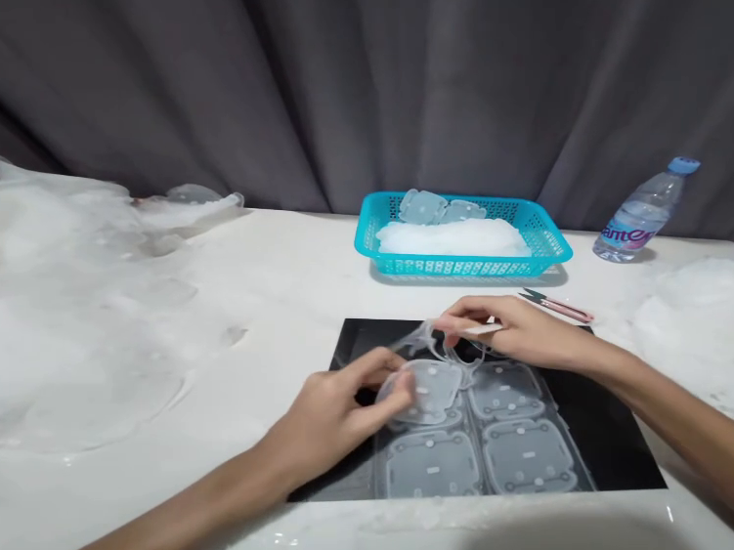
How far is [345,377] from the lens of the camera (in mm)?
227

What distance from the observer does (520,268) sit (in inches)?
15.20

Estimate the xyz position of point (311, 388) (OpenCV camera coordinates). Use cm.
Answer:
(-3.7, 10.5, 23.0)

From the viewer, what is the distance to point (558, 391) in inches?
10.37

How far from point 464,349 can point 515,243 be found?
0.234 metres

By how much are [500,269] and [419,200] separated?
8.08 inches

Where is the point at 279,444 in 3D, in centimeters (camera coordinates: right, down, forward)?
(-5.7, 14.9, 22.2)

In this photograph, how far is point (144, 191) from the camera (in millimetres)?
607

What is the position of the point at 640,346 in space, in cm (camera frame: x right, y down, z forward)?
(30.9, 10.7, 28.6)

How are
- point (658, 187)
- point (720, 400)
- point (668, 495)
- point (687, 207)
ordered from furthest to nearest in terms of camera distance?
point (687, 207), point (658, 187), point (720, 400), point (668, 495)

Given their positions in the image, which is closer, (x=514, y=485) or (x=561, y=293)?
(x=514, y=485)

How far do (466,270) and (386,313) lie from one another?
129mm

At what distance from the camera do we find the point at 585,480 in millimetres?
200

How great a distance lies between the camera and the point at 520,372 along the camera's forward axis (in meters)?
0.284

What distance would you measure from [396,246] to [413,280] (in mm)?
80

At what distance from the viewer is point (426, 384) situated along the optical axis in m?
0.262

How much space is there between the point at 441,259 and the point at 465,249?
0.072m

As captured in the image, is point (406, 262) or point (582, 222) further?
point (582, 222)

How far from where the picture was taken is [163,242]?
48.3 centimetres

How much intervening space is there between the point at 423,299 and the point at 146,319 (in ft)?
0.906

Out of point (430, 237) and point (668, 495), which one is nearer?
point (668, 495)

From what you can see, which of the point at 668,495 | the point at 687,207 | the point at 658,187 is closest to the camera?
the point at 668,495

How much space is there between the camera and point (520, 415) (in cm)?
25.1
